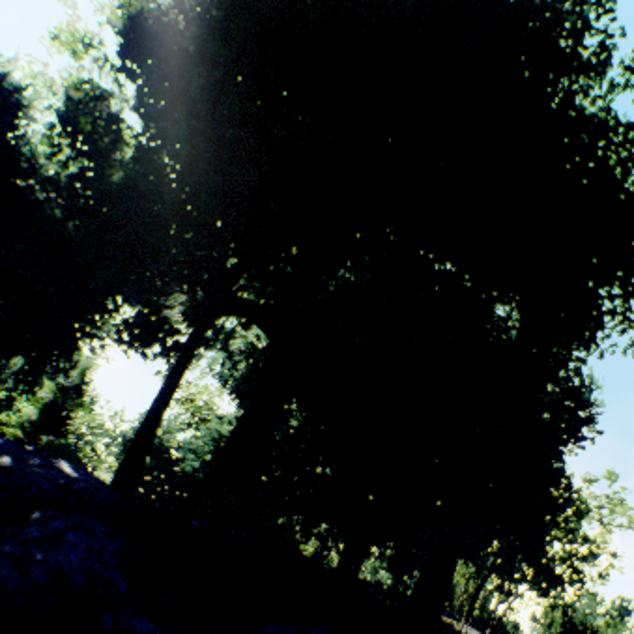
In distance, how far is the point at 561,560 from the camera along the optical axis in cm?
4989

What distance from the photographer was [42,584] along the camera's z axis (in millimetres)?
7363

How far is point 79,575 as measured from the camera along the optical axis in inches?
298

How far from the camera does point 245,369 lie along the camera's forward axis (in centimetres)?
3711

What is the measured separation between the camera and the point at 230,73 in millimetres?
26632

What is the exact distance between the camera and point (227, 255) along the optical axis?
24.8m

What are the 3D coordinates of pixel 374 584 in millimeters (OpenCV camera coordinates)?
(1113, 5270, 10945)

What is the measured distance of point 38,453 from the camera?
1148cm

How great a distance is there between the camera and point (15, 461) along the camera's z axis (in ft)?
35.1

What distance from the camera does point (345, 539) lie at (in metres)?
42.8
